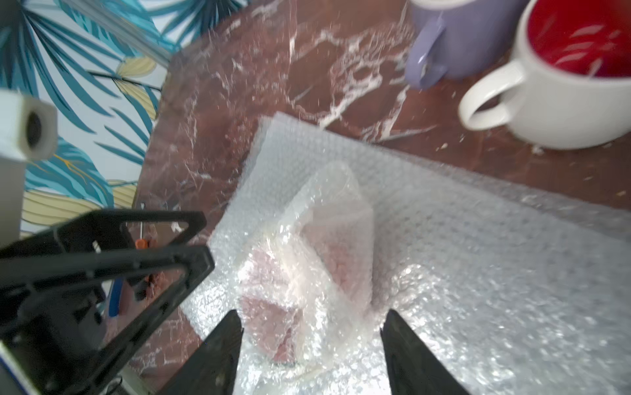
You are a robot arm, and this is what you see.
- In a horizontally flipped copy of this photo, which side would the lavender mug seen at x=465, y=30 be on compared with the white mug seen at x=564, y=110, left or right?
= right
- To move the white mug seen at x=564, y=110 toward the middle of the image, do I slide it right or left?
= left
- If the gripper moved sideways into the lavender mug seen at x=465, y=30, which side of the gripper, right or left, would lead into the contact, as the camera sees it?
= right
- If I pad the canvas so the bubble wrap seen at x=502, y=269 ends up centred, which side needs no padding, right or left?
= left
